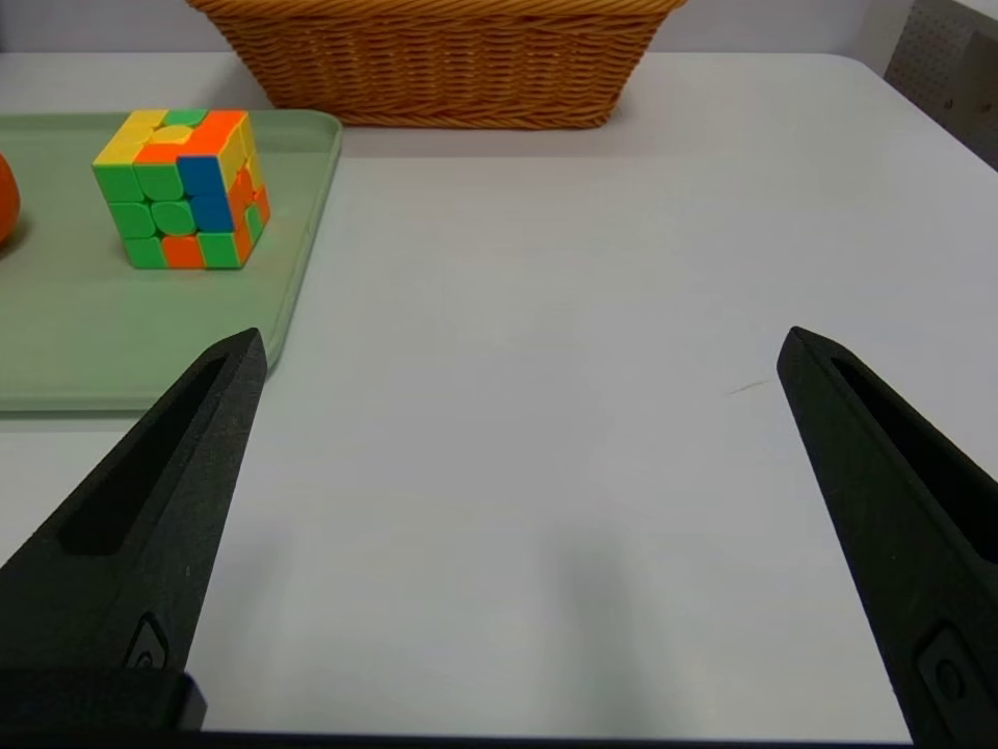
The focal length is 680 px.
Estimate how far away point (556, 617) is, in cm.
19.8
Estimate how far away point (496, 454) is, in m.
0.24
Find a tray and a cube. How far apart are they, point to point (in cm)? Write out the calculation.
Tray: at (43, 329), depth ≈ 29.4 cm
Cube: at (177, 168), depth ≈ 28.8 cm
Offset in the image plane ≈ 9.2 cm
Depth offset = 29.4 − 28.8 = 0.6 cm
Straight-line distance = √(offset in the image plane² + depth offset²) = √(9.2² + 0.6²) = 9.2 cm
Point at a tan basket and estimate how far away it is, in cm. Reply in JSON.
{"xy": [412, 63], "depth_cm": 41.0}
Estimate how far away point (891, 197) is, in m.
0.38
